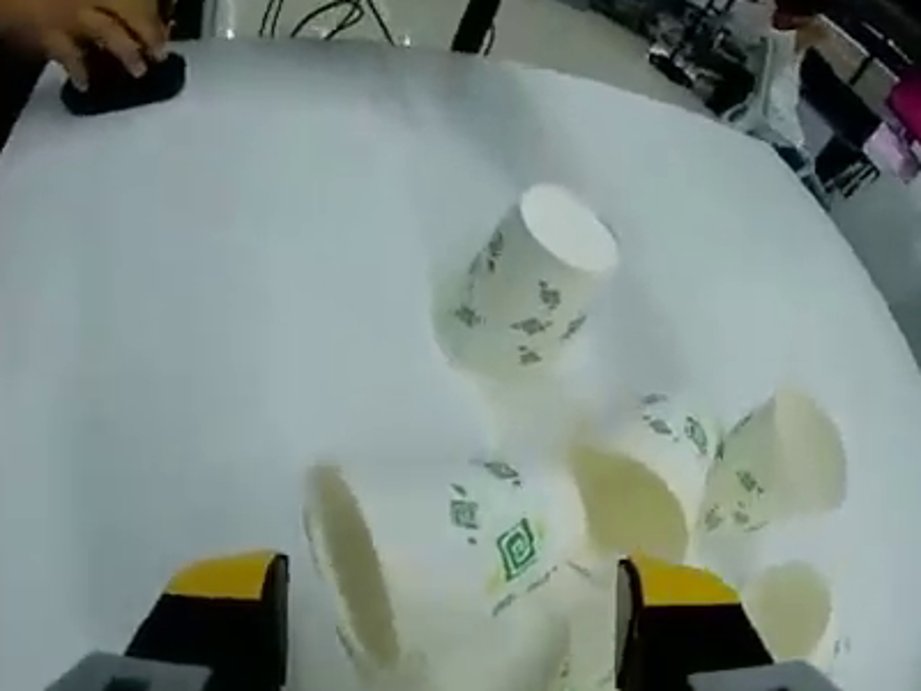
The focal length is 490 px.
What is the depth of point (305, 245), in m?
0.254
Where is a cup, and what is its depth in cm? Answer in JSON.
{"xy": [521, 300], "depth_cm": 20.4}
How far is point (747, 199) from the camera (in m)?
0.561
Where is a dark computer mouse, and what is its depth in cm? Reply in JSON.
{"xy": [116, 90], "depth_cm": 26.2}
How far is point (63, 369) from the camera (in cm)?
16.8
